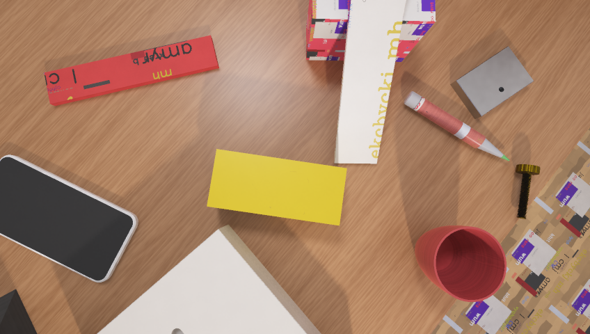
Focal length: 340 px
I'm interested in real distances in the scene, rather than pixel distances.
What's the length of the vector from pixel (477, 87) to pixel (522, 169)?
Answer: 3.5 inches.
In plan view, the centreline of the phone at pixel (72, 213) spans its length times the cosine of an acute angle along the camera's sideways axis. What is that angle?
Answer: 26°.
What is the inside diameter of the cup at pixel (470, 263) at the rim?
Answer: 2.1 inches.
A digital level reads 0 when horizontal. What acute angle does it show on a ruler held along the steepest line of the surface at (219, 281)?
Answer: 0°.
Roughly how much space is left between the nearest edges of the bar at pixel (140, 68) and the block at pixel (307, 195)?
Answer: 3.4 inches.
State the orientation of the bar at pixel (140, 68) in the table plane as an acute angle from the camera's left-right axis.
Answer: 14°.
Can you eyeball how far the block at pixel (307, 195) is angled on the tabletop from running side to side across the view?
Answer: 8°.
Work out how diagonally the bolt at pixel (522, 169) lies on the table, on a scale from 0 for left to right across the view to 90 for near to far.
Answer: 79°.
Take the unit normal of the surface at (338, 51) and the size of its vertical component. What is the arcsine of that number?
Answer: 0°.
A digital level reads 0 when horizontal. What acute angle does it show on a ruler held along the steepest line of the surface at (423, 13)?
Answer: 0°.
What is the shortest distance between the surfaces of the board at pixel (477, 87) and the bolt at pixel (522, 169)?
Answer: 2.3 inches.
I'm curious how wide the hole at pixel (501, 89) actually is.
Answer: 0.2 inches.
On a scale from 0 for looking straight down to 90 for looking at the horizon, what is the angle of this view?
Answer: 6°.
